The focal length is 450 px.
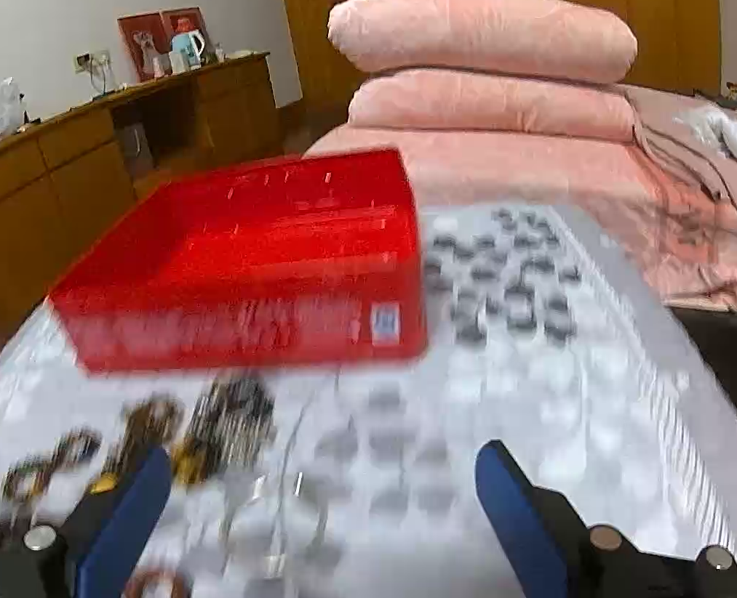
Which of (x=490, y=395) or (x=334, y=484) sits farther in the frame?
(x=490, y=395)

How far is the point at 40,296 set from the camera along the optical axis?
1331 mm

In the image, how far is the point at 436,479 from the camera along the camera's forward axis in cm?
19.1

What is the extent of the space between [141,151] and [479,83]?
1.591m

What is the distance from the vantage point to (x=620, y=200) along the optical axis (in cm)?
64.6

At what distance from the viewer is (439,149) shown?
2.670ft

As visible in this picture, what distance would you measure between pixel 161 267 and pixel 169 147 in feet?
6.819

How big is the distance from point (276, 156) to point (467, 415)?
2.558m

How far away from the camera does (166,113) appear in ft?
6.755

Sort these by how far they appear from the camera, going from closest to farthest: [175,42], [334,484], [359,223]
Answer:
1. [334,484]
2. [359,223]
3. [175,42]

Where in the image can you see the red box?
[250,271]

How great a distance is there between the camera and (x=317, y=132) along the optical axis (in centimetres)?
296.4

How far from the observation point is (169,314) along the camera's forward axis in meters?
0.242

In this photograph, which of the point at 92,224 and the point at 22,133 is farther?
the point at 92,224

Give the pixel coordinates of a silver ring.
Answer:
(279, 525)

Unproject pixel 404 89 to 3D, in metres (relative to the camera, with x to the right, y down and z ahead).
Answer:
(0.082, -0.442, 0.869)

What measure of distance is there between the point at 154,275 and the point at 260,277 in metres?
0.219

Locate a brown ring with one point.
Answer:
(157,594)

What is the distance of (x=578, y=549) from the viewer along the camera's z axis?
0.067 metres

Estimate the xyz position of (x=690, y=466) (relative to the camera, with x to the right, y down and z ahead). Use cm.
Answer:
(16.4, 7.9, 16.9)
